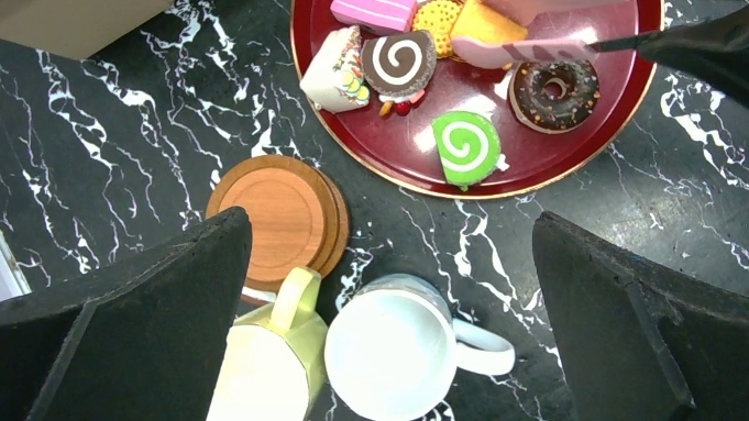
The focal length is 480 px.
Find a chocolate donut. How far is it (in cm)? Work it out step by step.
Position in the image: (550, 113)
Edges: (510, 100), (599, 95)
Apparent size = sqrt((599 - 510)^2 + (100 - 95)^2) = 89 px
Actual size: about 6.7 cm
Distance = focal length * actual size / apparent size = 480 * 6.7 / 89 = 36.1 cm
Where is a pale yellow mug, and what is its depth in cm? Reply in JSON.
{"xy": [271, 377], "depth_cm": 29.5}
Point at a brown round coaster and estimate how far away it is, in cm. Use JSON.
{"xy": [271, 185], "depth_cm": 37.8}
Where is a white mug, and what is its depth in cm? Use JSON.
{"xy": [397, 350], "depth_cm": 33.7}
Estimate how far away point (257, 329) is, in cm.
29.8
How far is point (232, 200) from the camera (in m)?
0.380
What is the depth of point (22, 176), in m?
0.444
